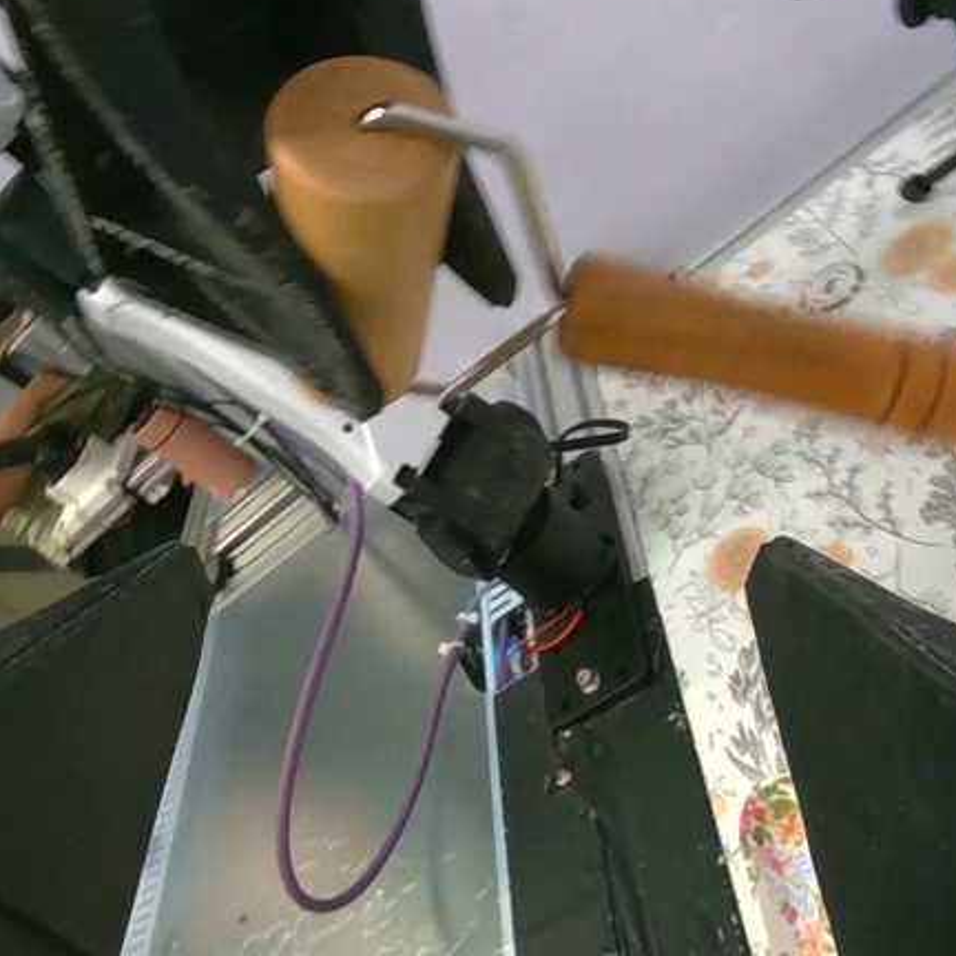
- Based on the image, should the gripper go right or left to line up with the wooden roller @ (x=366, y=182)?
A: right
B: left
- B
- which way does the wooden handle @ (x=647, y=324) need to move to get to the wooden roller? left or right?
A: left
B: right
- A
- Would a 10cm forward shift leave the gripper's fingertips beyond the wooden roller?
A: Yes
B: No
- A
